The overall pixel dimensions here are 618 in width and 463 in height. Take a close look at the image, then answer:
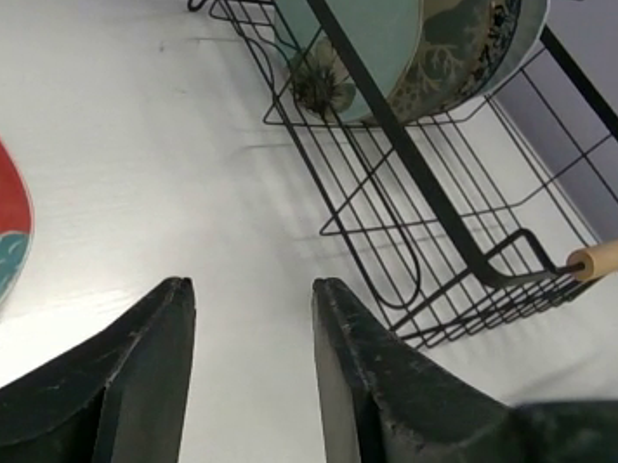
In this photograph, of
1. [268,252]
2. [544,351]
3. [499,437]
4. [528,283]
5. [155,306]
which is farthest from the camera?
[544,351]

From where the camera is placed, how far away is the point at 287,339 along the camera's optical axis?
19.62 inches

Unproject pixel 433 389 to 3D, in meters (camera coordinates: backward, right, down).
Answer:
(-0.085, 0.015, 0.019)

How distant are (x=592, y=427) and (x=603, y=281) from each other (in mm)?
809

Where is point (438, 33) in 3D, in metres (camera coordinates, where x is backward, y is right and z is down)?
(-0.616, 0.117, -0.179)

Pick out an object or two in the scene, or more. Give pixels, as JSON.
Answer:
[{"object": "black wire dish rack", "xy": [447, 224]}]

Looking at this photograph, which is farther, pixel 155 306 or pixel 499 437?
pixel 155 306

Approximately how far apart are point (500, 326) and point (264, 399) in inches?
10.83

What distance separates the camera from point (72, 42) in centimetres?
55.2

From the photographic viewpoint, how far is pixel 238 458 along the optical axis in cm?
42.6

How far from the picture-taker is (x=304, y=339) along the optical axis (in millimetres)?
507

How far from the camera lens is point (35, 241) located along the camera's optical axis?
1.425 ft

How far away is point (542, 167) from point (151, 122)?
51.2cm

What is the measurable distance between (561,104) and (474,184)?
217 mm

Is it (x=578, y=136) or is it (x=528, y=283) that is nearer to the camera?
(x=528, y=283)

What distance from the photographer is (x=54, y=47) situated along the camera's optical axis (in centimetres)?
53.8

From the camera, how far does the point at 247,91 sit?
63.5 centimetres

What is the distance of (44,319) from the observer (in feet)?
1.340
